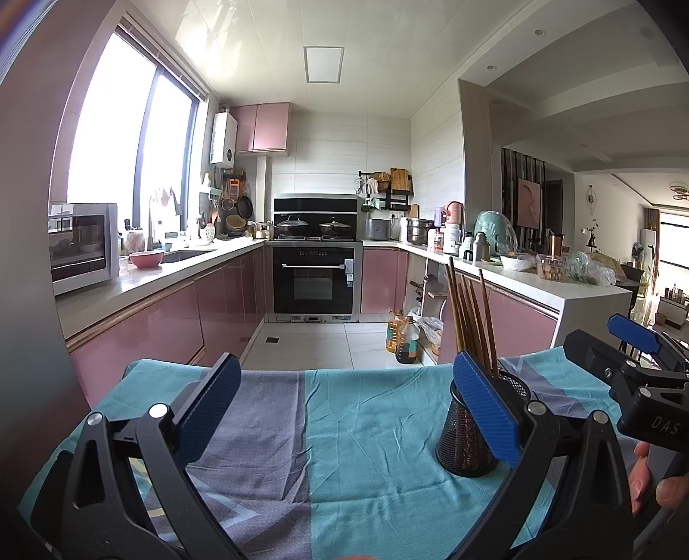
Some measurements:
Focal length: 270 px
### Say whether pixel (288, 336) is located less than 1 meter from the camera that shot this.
no

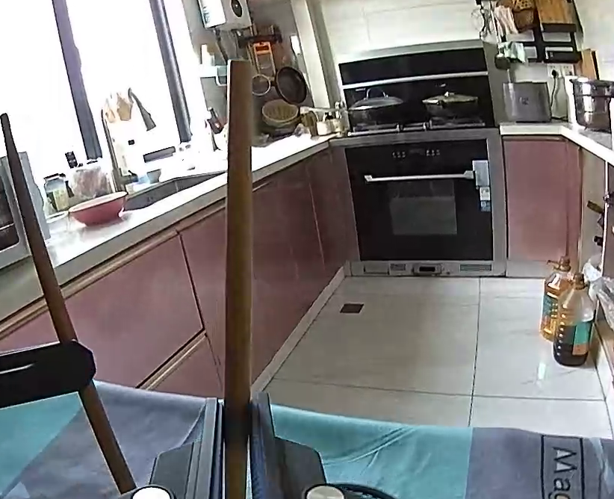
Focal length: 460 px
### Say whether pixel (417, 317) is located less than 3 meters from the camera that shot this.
yes

